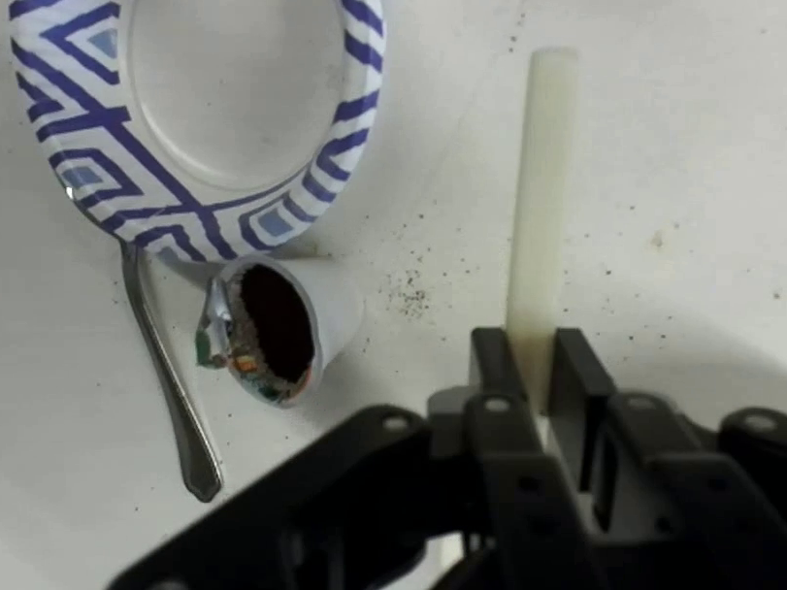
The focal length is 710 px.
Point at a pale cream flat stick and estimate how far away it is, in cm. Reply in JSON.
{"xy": [544, 181], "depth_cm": 14.3}
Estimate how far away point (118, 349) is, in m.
0.340
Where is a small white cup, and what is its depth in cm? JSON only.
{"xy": [335, 304], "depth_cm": 25.8}
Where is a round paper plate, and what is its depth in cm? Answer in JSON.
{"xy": [240, 55], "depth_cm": 27.0}
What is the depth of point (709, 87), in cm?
21.7
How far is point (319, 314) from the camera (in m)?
0.243
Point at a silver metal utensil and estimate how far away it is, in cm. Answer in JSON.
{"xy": [170, 377], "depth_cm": 32.8}
